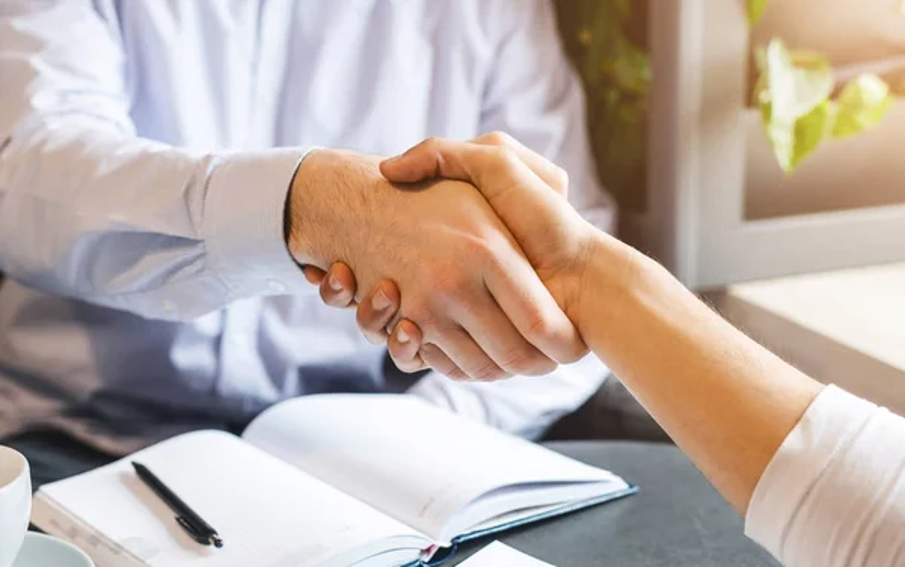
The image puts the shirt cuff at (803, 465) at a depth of 762mm.
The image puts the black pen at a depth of 881mm.
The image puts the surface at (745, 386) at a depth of 805mm.
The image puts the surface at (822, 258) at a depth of 1251mm.
